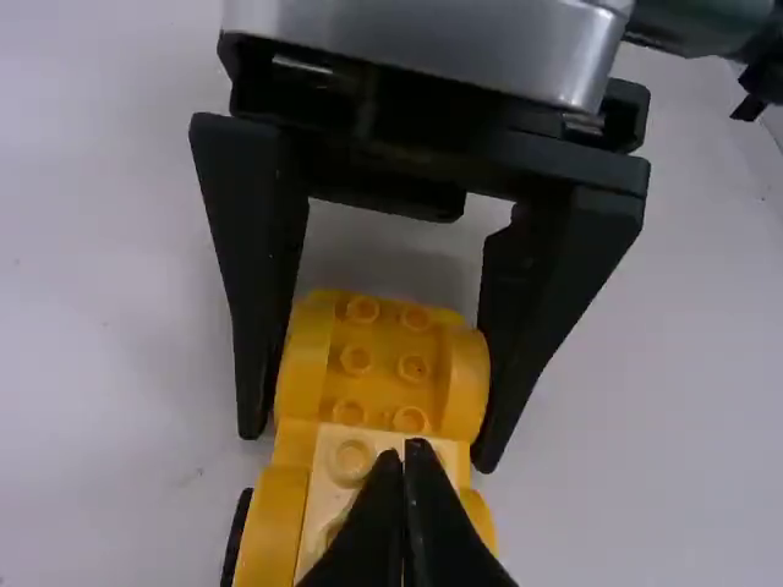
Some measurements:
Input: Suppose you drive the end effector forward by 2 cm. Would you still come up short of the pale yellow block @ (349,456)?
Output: no
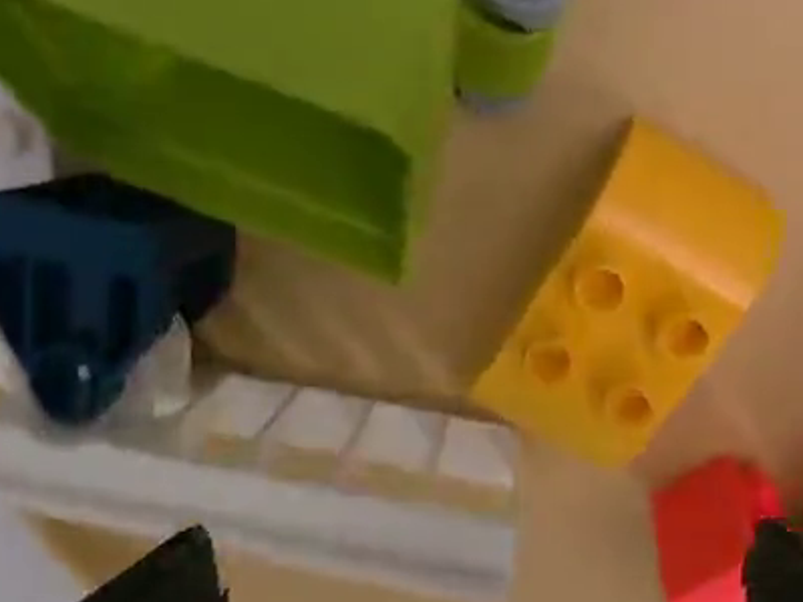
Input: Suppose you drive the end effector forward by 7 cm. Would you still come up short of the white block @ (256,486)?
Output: no
